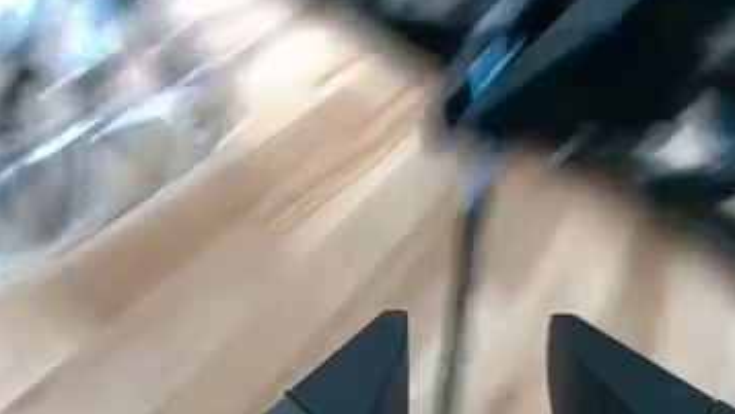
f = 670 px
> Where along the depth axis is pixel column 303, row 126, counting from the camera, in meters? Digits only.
0.488
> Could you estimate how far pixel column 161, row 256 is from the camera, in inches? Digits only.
14.3
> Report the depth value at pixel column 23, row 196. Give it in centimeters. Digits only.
36.2
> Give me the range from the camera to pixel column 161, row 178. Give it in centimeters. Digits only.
40.4
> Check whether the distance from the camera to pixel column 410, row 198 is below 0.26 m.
no
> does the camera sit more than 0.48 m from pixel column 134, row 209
no
